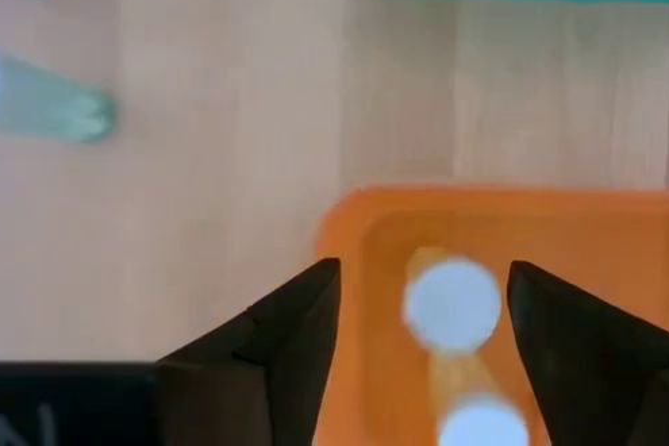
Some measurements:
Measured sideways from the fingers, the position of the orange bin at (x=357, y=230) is 1 in left.
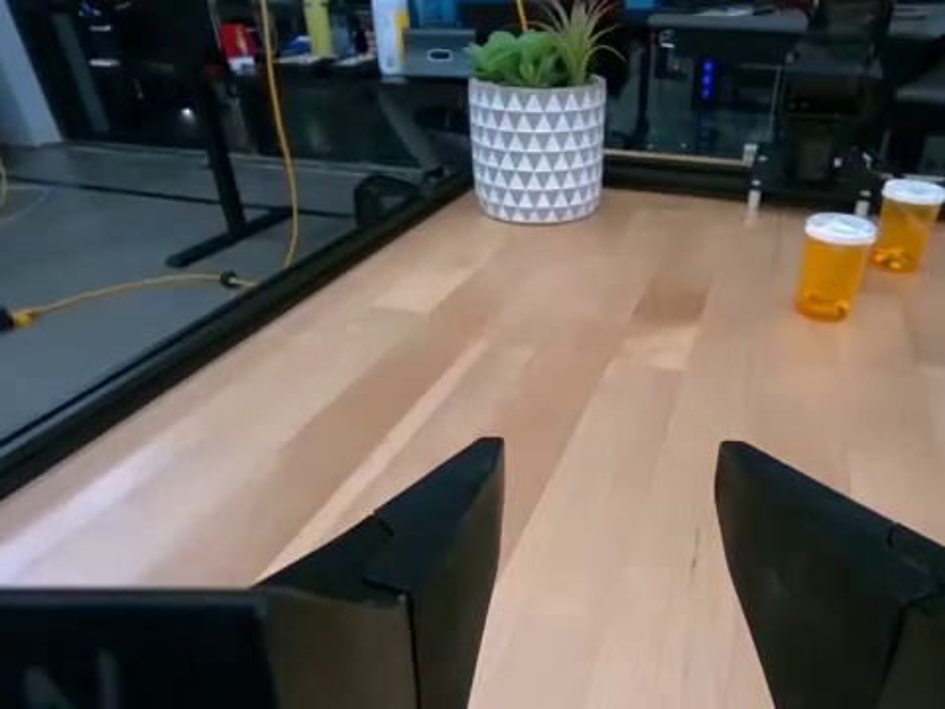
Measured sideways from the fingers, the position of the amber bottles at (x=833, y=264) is 7 in right.
